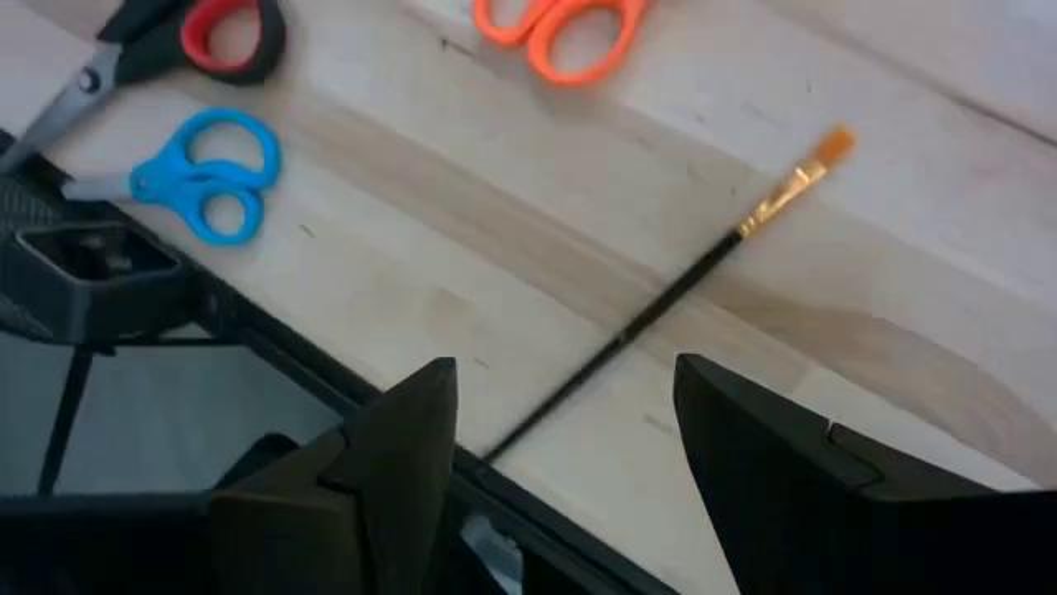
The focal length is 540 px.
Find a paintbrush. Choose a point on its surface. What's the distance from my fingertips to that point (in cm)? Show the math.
Where the fingertips would meet: at (577, 383), depth ≈ 10.9 cm
Paintbrush: at (661, 306), depth ≈ 18.9 cm
Ahead = object depth − fingertip depth = 18.9 − 10.9 = 8.0 cm
Right of the fingertips ≈ 3.7 cm
Down from the fingertips ≈ -1.3 cm
Distance = √(ahead² + right² + down²) = √(8.0² + 3.7² + (-1.3)²) = 8.9 cm
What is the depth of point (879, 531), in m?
0.06
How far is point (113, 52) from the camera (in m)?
0.24
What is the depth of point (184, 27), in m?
0.22
